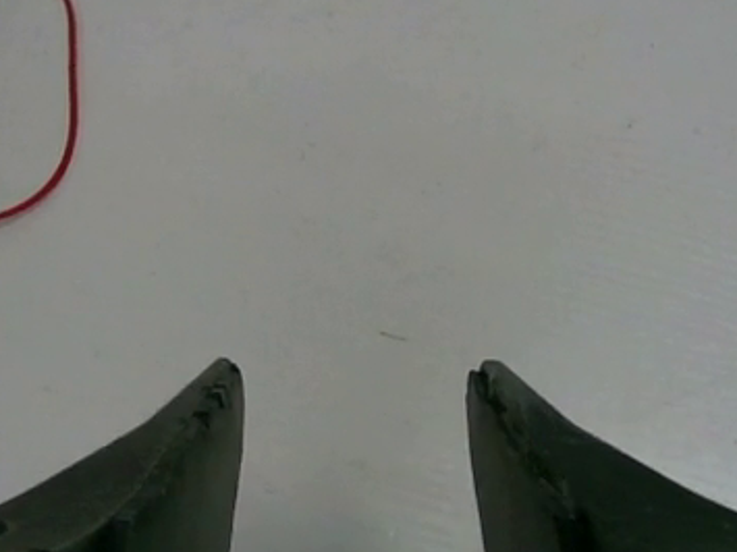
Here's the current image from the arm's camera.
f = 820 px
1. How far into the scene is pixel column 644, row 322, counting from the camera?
10.4 in
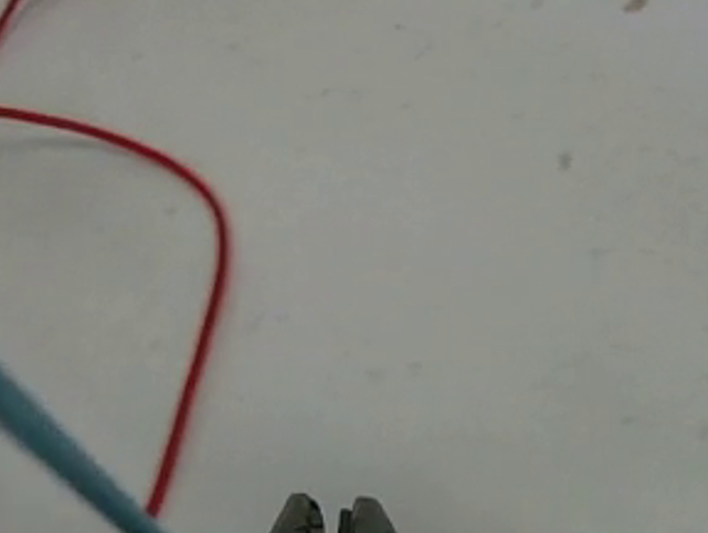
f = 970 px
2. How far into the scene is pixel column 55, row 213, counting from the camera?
10.5 in
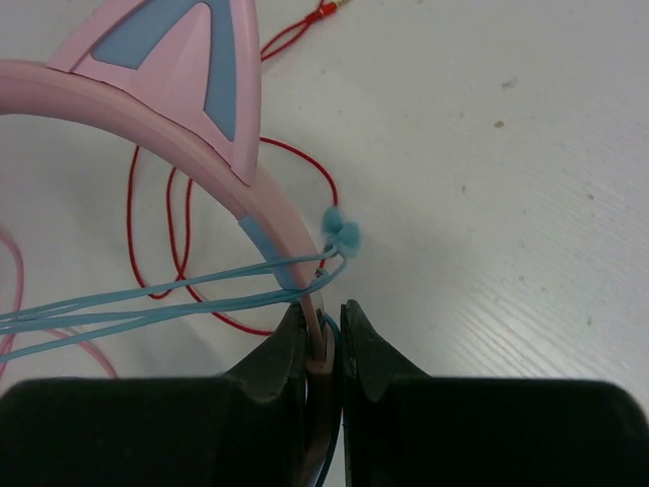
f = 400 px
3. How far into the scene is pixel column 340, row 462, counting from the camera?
10.1 in
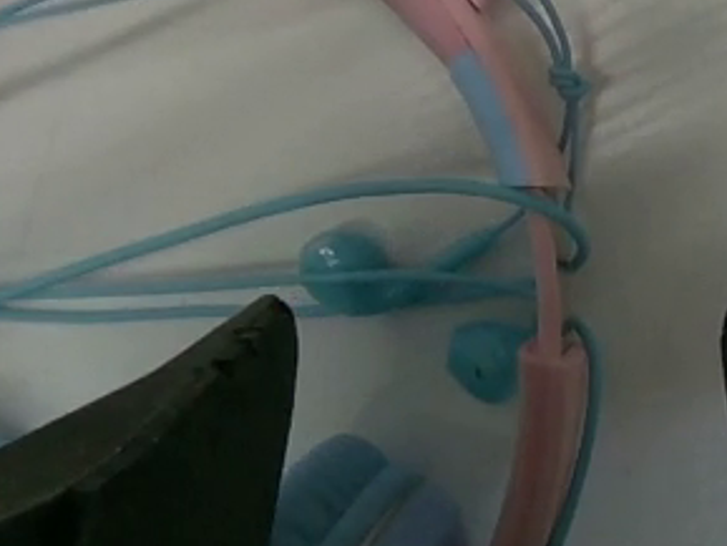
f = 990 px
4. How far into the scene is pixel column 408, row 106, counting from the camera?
7.3 in
